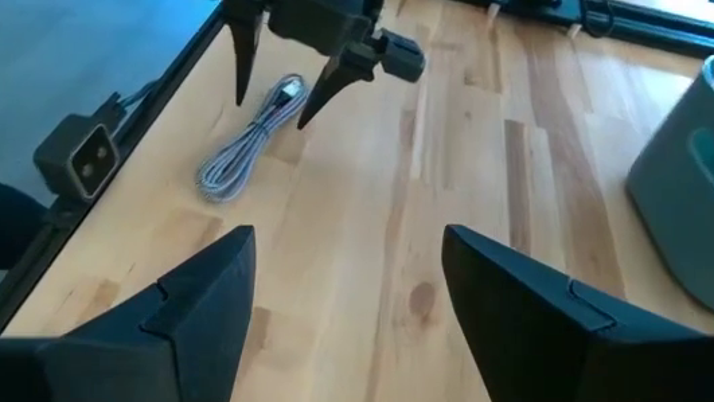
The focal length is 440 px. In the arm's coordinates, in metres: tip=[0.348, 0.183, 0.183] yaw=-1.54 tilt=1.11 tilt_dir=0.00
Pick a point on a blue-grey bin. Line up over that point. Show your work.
Blue-grey bin: at (681, 182)
Where the gripper would land: below the picture
Offset right in the picture ≈ 0.281 m
Offset up in the picture ≈ 0.158 m
Picture right, in the arm's axes = (cos(yaw), sin(yaw)) = (cos(-1.54), sin(-1.54)) = (0.031, -1.000)
Picture up, in the arm's axes = (-sin(yaw), cos(yaw)) = (1.000, 0.031)
Move = offset right × picture right + offset up × picture up = 0.281 × (0.031, -1.000) + 0.158 × (1.000, 0.031) = (0.167, -0.276) m
Target = tip + move = (0.348, 0.183) + (0.167, -0.276) = (0.515, -0.093) m
Distance to move = √(0.167² + (-0.276)²) = 0.323 m
Lined up to begin with (within 0.02 m)? 0.323 ≥ 0.02, so no
